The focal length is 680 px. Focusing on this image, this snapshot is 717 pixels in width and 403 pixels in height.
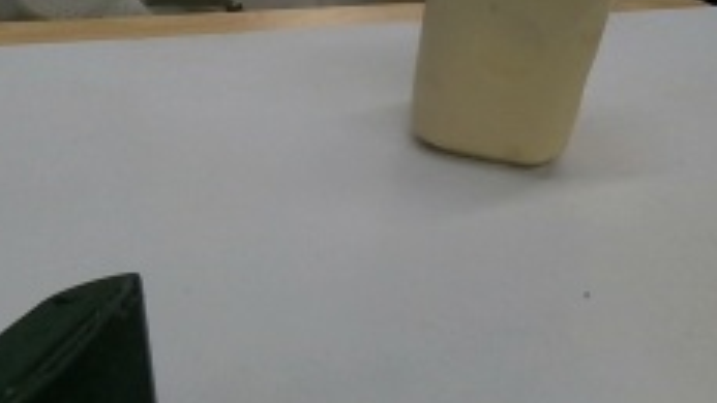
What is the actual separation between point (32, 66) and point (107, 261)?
0.623 feet

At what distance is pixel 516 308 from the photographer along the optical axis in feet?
0.85

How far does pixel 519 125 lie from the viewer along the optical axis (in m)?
0.33

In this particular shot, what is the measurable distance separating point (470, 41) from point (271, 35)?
0.20m

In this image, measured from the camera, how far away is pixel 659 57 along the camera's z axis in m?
0.51

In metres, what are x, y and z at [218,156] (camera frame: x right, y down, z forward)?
(-0.067, -0.021, 0.333)

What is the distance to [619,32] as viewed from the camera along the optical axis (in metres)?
0.55

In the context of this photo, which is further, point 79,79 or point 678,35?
point 678,35

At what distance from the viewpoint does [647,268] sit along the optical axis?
0.944ft

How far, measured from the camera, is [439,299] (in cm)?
26.0

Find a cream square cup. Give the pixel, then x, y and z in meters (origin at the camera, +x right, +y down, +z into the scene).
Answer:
(523,26), at (0.073, -0.078, 0.304)

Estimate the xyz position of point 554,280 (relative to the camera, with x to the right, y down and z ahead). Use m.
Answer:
(0.082, 0.033, 0.276)

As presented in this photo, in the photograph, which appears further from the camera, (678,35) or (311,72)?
(678,35)

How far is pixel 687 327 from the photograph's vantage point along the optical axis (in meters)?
0.26

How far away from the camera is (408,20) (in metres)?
0.57

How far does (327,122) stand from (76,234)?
148 millimetres

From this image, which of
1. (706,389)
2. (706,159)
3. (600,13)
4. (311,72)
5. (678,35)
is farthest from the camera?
(678,35)

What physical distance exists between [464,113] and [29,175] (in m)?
0.20
